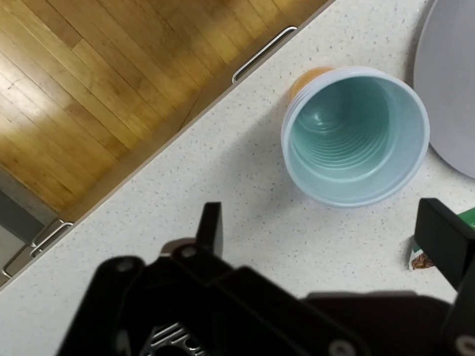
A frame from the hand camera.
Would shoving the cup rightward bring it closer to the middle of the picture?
no
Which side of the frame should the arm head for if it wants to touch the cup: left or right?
right
